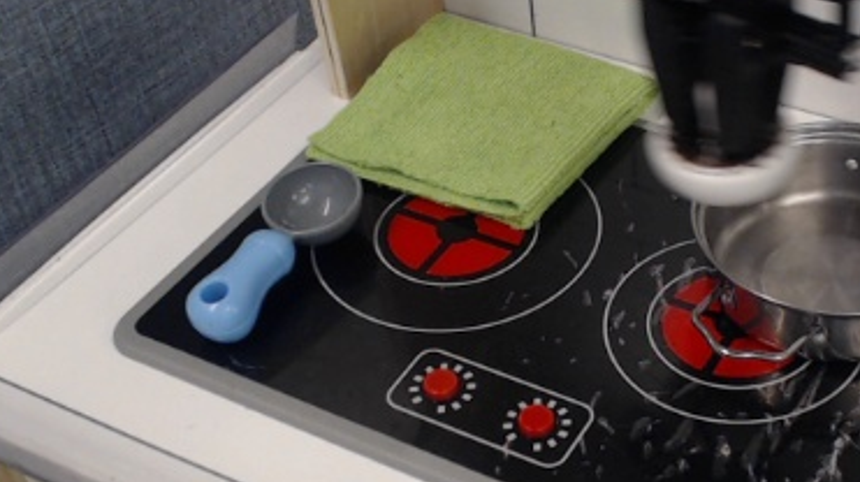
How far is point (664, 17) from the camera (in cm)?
42.4
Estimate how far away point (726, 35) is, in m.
0.408
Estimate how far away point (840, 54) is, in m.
0.394
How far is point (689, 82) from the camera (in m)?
0.446
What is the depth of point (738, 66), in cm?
41.2
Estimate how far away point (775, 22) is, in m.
0.407
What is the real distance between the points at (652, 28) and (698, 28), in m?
0.017
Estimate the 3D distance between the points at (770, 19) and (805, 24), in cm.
1.1
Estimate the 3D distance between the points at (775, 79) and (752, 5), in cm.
3.7
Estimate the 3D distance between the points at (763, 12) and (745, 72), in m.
0.018
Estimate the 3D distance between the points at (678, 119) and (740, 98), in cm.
3.5
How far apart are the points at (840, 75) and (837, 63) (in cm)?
0.4
